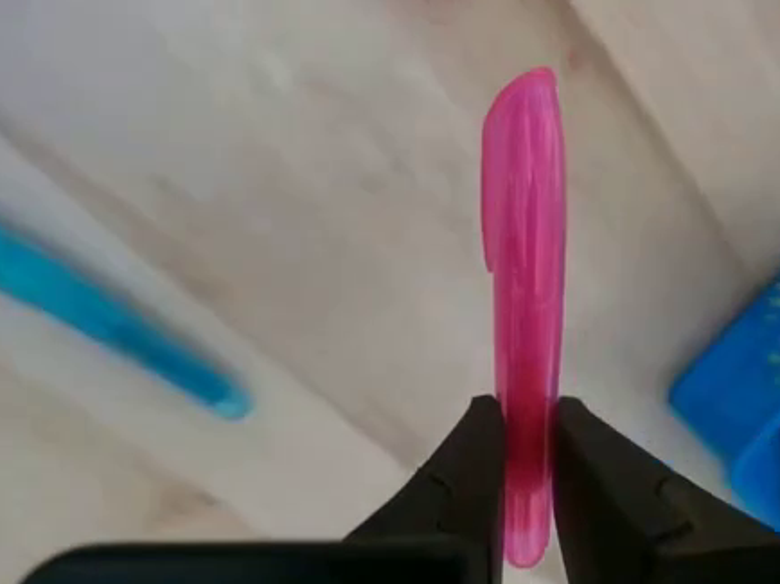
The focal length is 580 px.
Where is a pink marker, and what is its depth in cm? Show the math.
Location: (522, 270)
Edge pixels: (495, 318), (563, 318)
Span in the image = 563 - 495 = 68 px
Actual span ≈ 1.2 cm
Depth = focal length · actual span / span in the image = 580 · 1.2 / 68 = 10.2 cm
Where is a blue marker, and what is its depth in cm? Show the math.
Location: (79, 306)
Edge pixels: (74, 326), (97, 286)
Span in the image = √((97 - 74)² + (326 - 286)²) = 46 px
Actual span ≈ 1.2 cm
Depth = focal length · actual span / span in the image = 580 · 1.2 / 46 = 15.1 cm
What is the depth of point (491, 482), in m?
0.072
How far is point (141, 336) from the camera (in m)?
0.157
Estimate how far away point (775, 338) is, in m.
0.191
